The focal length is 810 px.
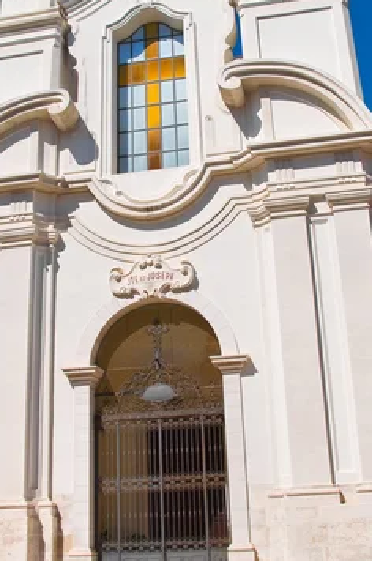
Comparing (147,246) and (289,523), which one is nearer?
(289,523)

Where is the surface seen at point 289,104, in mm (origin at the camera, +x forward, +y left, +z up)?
(14036, -1812, 3084)

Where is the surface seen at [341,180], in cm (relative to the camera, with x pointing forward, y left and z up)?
(1319, -254, 164)

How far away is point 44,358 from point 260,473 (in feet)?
13.2

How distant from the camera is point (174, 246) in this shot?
13.9m

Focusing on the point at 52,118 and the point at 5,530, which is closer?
the point at 5,530

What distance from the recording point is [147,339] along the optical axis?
47.9ft

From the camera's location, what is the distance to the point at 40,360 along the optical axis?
44.6ft

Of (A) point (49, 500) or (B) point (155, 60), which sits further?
(B) point (155, 60)

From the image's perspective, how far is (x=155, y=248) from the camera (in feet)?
45.9

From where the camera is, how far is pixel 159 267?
45.2 ft

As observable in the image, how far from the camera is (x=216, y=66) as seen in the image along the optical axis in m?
15.0

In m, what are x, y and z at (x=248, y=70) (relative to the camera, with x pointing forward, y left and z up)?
(14.01, -1.09, 3.70)

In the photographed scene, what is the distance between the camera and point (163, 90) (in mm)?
15588

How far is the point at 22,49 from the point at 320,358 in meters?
8.46

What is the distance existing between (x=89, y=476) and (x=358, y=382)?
14.6 ft

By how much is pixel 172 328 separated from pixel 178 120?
397cm

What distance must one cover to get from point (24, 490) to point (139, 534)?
198 centimetres

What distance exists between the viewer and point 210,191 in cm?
1407

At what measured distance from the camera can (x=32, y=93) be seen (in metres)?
14.7

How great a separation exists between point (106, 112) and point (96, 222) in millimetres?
2318
